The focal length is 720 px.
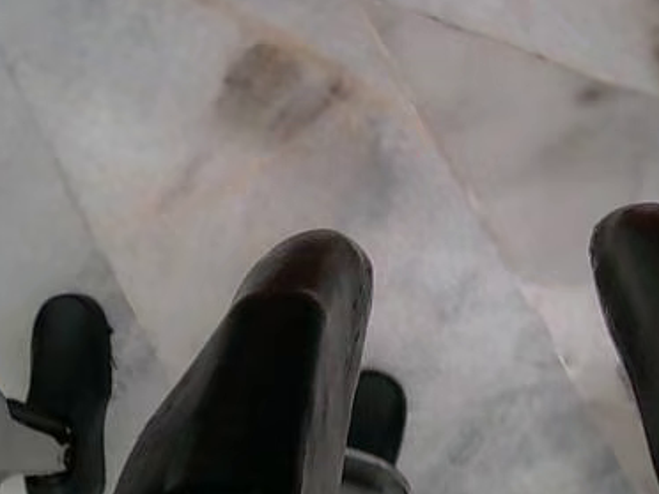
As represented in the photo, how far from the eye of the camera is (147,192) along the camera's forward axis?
687mm

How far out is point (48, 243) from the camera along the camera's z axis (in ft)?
2.28

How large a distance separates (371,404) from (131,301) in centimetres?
24.1

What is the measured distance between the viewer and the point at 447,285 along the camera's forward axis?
646mm

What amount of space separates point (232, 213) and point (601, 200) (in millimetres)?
337

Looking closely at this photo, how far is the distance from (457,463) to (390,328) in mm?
133

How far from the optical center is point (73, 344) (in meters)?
0.64

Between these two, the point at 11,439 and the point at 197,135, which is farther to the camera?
the point at 197,135

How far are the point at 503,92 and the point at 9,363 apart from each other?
52.0 cm

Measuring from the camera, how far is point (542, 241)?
2.091 feet

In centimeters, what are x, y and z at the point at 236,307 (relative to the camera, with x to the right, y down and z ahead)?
(-1.1, 0.8, 9.1)

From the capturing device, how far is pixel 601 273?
99mm

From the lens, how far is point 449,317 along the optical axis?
644 millimetres

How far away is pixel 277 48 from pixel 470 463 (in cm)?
41.8

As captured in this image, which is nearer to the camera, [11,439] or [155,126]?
[11,439]

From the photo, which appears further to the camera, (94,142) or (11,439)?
(94,142)

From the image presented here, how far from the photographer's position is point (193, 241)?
0.68m

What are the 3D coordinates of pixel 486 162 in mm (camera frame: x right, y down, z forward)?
(144, -77, 648)

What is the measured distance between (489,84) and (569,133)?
8.6cm

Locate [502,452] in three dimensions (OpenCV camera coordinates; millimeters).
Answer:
(154, 183, 631)

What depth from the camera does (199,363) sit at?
8.6cm
